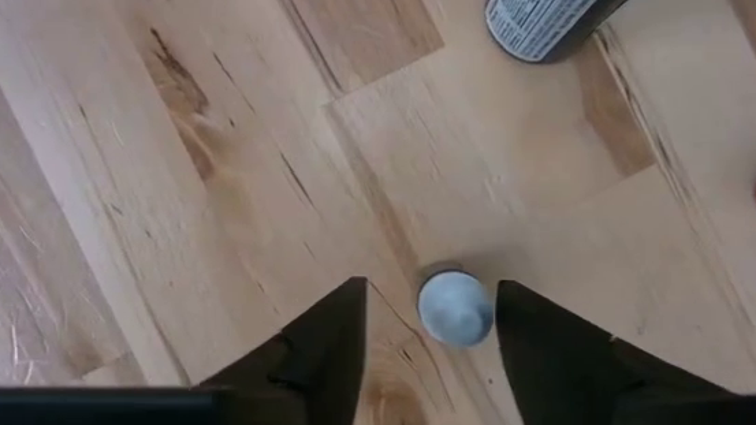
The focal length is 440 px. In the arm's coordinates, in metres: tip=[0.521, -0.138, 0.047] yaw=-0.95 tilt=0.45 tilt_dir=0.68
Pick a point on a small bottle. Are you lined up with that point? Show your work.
Small bottle: at (453, 308)
Spot straight below the gripper: (440, 302)
Gap right in the image ≈ 0.002 m
Gap up in the image ≈ 0.000 m
Image right, in the arm's axes = (cos(yaw), sin(yaw)) = (cos(-0.95), sin(-0.95)) = (0.582, -0.813)
Image up, in the arm's axes = (-sin(yaw), cos(yaw)) = (0.813, 0.582)
Move = gap right * image right + gap up * image up = 0.002 * (0.582, -0.813) + 0.000 * (0.813, 0.582) = (0.001, -0.002) m
Target = tip + move = (0.521, -0.138) + (0.001, -0.002) = (0.522, -0.140) m
Distance to move = sqrt(0.001^2 + (-0.002)^2) = 0.002 m
Lined up (within 0.02 m)? 0.002 < 0.02, so yes
